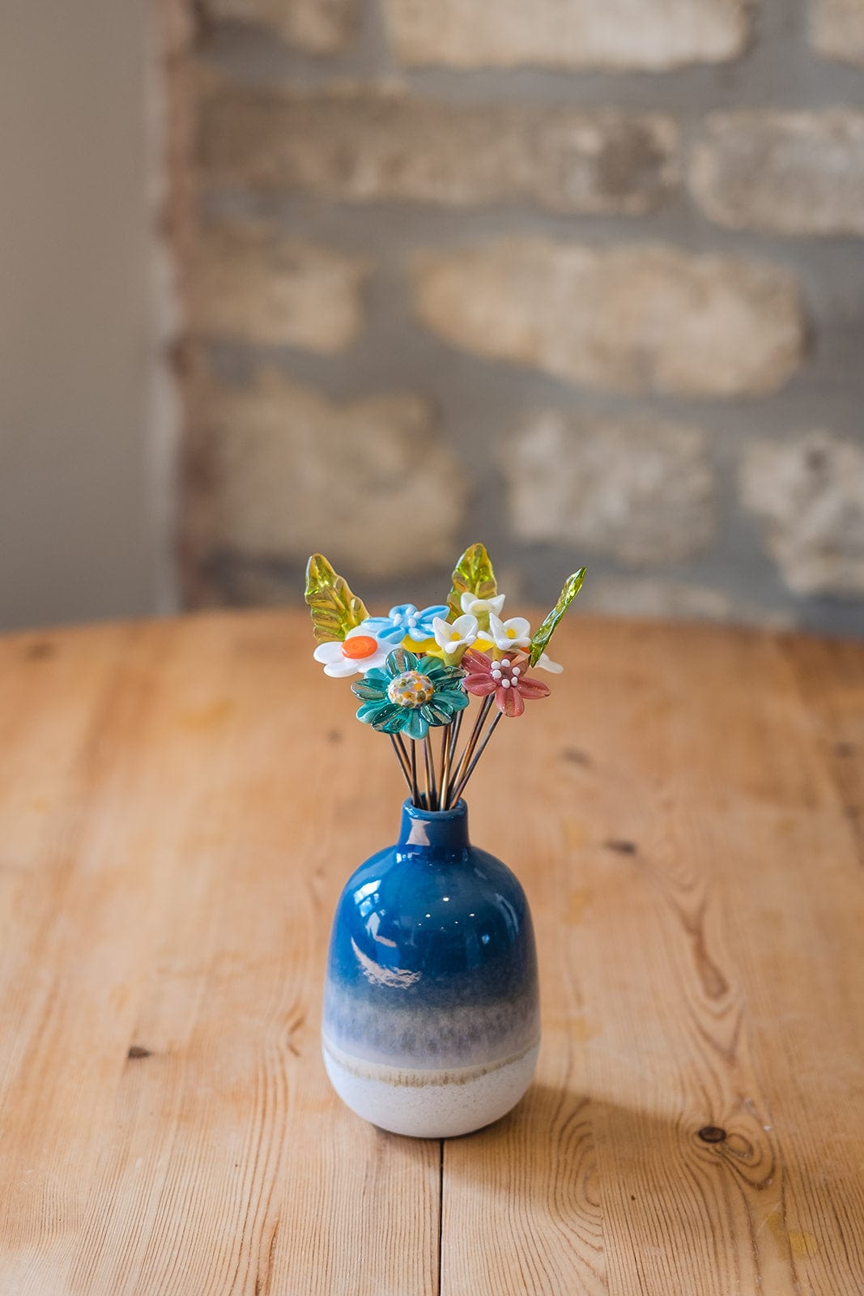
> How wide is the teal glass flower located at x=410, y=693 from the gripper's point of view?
approx. 3.8 centimeters
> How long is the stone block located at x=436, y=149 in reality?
approx. 34.1 centimeters
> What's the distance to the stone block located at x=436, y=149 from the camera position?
approx. 148.3 centimeters
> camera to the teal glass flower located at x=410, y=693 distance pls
approx. 72.3 centimeters
